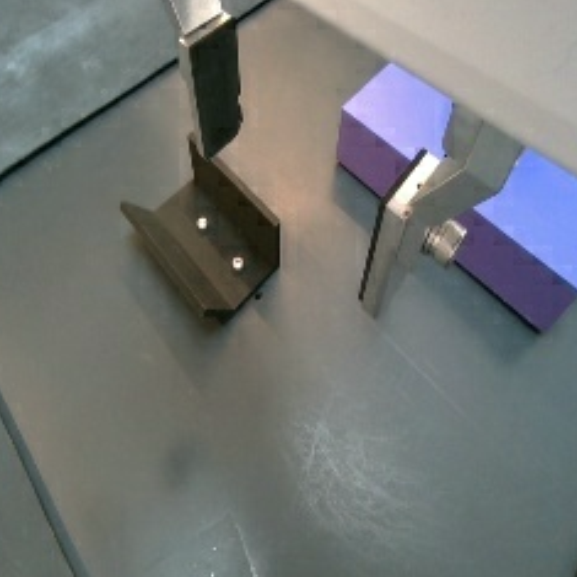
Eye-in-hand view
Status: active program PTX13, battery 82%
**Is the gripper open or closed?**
It is open.

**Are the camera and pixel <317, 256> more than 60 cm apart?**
nope

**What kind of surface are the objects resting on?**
They are resting on a flat, dark grey surface with some scratches on it.

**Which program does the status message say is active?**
PTX13

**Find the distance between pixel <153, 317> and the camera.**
32.8 cm

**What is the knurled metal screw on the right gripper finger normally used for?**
A screw like that is normally turned by hand to tighten or loosen a part.

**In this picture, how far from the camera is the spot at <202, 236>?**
35.9 cm

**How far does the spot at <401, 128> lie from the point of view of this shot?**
36.1 cm

